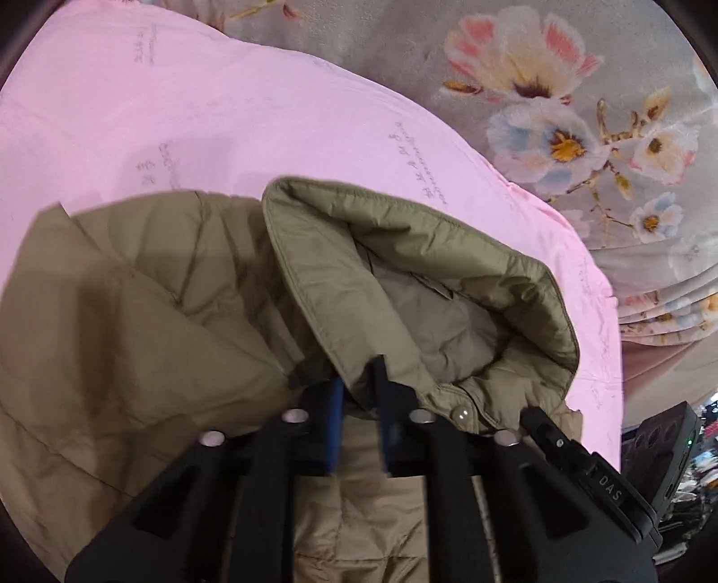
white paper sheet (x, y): Not in view
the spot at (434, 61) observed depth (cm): 25.6
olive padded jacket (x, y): (134, 336)
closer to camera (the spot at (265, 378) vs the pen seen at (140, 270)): Not in frame
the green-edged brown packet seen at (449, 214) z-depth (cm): Not visible
